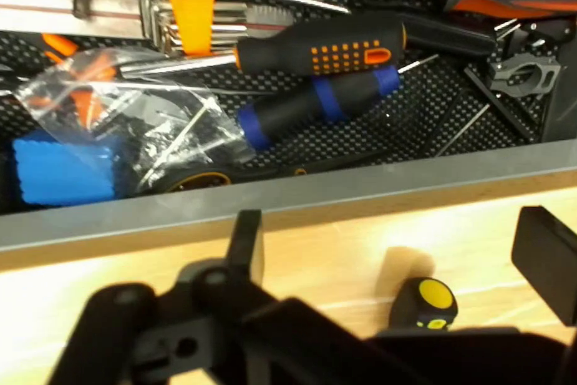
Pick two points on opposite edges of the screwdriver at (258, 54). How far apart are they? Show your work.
True size ≈ 18.0 cm
Edge pixels: (120, 72), (405, 36)
Apparent size = √((405 − 120)² + (72 − 36)²) = 287 px
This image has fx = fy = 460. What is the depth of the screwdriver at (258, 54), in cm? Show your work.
Distance = focal length × true size ÷ apparent size = 460 × 18.0 ÷ 287 = 28.9 cm
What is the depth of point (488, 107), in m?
0.370
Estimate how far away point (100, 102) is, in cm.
29.6
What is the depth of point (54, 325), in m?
0.242
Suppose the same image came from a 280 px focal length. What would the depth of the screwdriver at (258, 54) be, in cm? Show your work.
Distance = focal length × true size ÷ apparent size = 280 × 18.0 ÷ 287 = 17.6 cm
